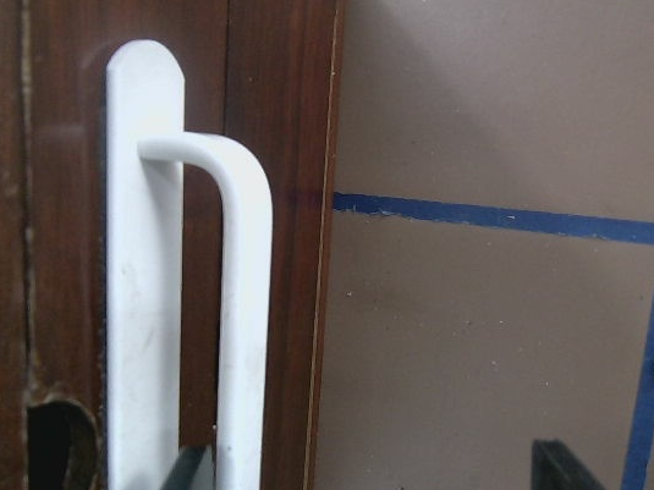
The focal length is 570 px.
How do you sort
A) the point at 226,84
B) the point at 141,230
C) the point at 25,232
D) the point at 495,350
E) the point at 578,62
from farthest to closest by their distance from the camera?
the point at 495,350 → the point at 578,62 → the point at 226,84 → the point at 141,230 → the point at 25,232

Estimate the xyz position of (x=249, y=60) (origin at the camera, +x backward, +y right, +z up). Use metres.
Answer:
(-0.197, -0.027, 0.064)

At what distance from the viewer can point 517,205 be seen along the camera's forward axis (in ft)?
0.881

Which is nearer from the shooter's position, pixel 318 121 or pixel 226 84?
pixel 226 84

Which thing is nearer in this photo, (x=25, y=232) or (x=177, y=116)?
(x=25, y=232)

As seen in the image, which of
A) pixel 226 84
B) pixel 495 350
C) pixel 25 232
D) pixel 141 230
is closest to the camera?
pixel 25 232

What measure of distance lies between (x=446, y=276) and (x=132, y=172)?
0.605 ft

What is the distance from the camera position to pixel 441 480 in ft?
0.974

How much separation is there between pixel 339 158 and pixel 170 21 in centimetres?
15.3

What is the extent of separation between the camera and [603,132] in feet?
0.829

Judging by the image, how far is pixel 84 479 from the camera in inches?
5.57

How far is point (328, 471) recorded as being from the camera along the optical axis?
1.046 feet

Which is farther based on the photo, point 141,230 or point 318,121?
point 318,121

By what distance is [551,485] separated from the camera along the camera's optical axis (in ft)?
0.436

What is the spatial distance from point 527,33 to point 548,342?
14.4 centimetres

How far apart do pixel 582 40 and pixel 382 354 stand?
17.7 cm

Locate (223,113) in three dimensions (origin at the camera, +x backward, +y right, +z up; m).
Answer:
(-0.184, -0.034, 0.043)

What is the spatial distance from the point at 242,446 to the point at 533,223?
0.599 feet

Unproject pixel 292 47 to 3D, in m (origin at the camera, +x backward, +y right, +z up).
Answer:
(-0.230, -0.014, 0.080)

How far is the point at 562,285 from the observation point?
0.266 m

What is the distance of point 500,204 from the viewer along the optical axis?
27.1 centimetres

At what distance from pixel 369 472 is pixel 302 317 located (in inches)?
4.03

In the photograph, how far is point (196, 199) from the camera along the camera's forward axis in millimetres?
173
